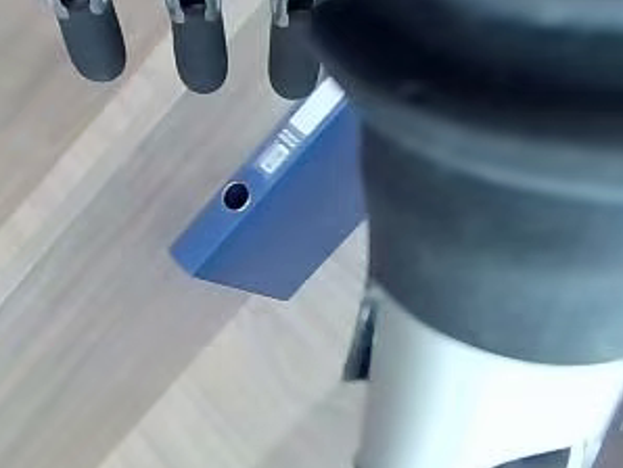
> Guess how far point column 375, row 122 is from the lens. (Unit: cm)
9.5 cm
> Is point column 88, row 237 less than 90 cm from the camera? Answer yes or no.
yes
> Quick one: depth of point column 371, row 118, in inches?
3.7 in
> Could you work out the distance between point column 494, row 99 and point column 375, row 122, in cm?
1.8 cm
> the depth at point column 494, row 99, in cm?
8.5 cm
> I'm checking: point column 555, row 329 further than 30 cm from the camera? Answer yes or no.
no
